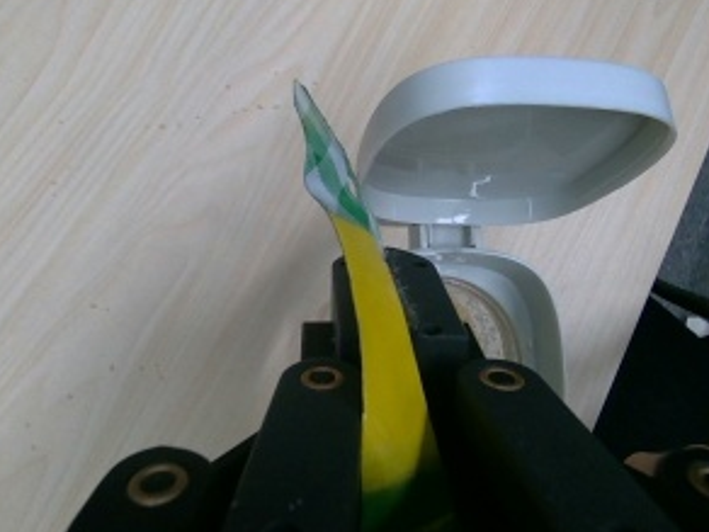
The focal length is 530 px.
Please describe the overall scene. A black gripper extends over a pale wood-grain surface, with a thin yellow, green and white item between its jaws. Beyond the gripper is a light-coloured container with its hinged lid raised. A dark area is visible past the edge of the surface on the right.
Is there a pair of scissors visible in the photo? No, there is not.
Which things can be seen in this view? A black gripper, a thin multicoloured strip, an open lidded container and a wood-grain surface are in view.
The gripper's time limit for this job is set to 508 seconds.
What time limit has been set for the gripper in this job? 508 seconds.
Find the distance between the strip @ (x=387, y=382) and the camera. Its depth is about 7.6 centimeters.
